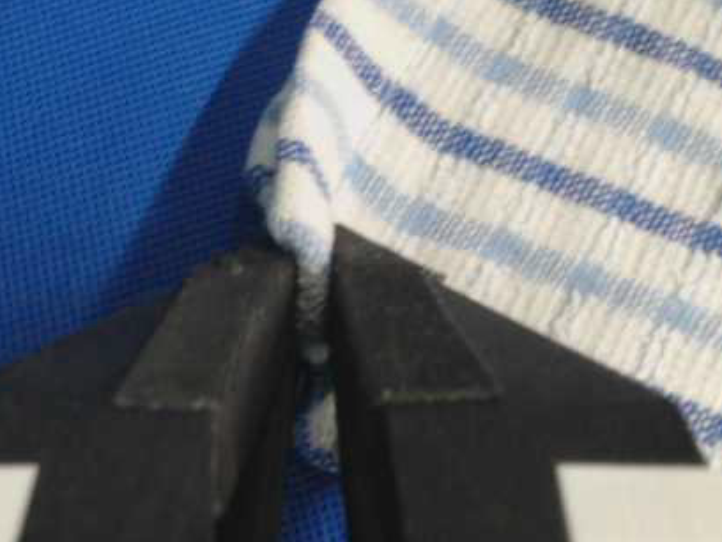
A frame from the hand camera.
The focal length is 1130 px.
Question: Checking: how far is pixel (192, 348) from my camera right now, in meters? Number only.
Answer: 0.108

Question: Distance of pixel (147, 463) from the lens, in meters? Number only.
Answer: 0.086

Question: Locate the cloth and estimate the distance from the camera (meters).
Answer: (606, 98), 0.174 metres

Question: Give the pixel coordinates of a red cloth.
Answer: can't see any red cloth

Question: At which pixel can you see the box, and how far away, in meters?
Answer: no box in view

